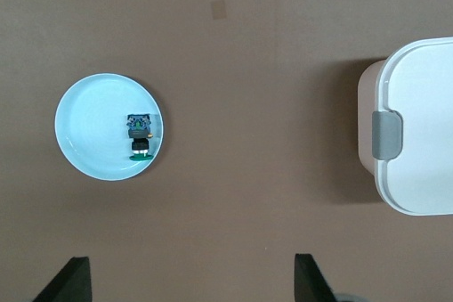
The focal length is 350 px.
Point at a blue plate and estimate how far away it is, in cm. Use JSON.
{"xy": [92, 130], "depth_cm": 60.3}
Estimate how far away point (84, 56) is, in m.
0.584
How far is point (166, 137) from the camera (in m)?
0.607
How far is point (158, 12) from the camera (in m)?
0.571
